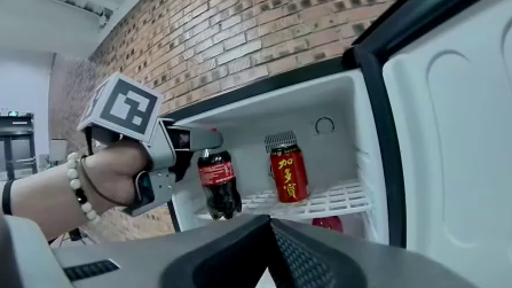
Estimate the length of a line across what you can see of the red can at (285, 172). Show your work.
True size ≈ 6.3 cm
Opposite edges: (272, 175), (304, 170)
Size in the image = √((304 - 272)² + (175 - 170)²) = 32 px
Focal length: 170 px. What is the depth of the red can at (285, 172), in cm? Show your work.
Depth = focal length × true size / size in the image = 170 × 6.3 / 32 = 33.5 cm
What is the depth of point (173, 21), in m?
0.84
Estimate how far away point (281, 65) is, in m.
0.67
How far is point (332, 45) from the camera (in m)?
0.60
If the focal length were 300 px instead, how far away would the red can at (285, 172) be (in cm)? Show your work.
Depth = focal length × true size / size in the image = 300 × 6.3 / 32 = 59.1 cm
